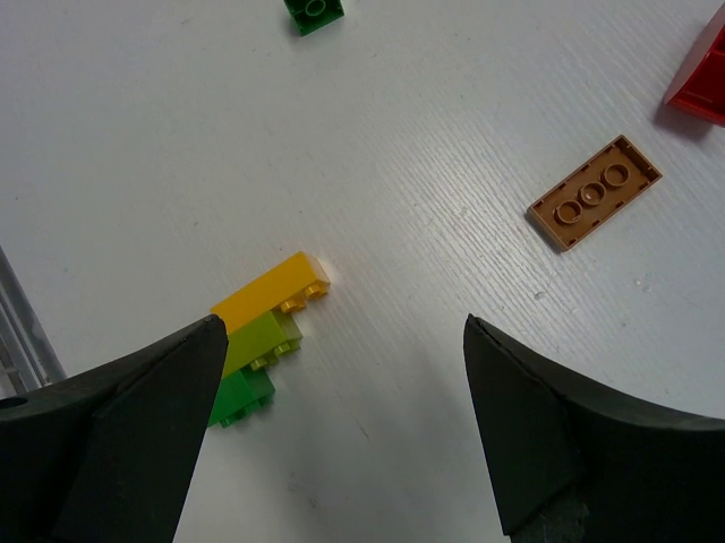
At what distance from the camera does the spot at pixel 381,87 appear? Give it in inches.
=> 11.0
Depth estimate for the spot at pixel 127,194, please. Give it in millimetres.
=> 304
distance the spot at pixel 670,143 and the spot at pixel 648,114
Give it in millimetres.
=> 20
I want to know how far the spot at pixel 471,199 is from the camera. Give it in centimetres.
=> 26.3
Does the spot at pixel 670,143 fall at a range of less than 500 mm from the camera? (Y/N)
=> Y
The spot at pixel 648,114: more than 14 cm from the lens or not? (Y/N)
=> Y
